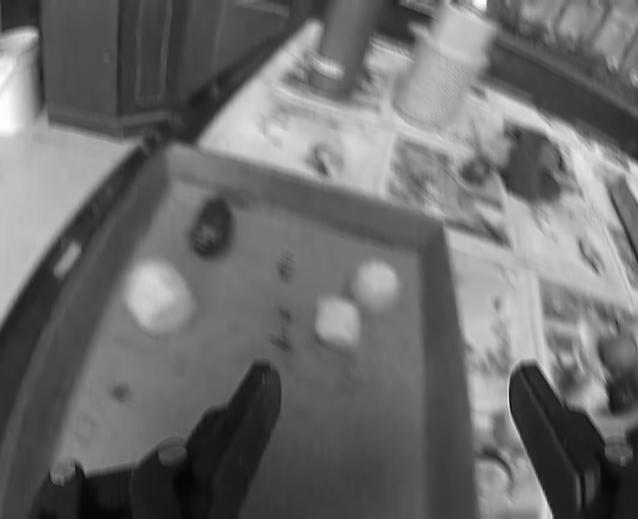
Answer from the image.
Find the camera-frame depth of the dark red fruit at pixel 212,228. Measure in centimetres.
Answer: 25cm.
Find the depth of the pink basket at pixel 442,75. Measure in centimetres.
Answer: 39cm.
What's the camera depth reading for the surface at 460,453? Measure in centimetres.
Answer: 18cm.
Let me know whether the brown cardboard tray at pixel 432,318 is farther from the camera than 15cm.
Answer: Yep.
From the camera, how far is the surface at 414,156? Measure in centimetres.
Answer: 40cm.
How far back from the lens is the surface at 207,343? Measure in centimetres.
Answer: 22cm.
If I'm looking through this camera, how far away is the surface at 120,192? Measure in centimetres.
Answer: 28cm.
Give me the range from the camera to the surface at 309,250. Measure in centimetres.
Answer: 28cm.
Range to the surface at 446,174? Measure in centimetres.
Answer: 39cm.
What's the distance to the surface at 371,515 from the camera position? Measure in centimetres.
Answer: 18cm.
